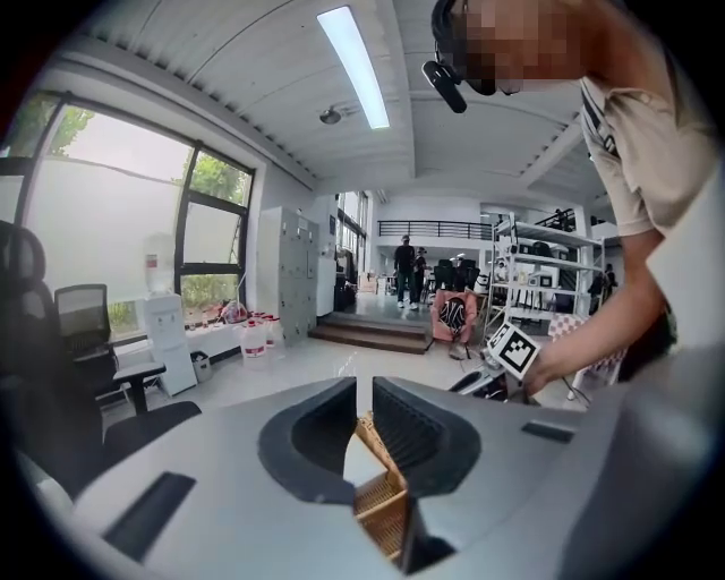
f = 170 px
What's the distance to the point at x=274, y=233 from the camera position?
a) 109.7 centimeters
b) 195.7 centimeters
b
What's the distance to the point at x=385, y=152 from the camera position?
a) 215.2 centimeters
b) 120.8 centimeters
a
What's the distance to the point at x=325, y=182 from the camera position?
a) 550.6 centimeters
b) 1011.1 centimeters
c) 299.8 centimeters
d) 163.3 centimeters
c
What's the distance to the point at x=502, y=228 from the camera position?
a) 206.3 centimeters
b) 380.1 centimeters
a
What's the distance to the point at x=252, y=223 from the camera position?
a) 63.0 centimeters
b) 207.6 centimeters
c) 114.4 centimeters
b
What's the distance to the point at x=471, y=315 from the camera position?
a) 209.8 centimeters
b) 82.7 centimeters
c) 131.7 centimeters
a
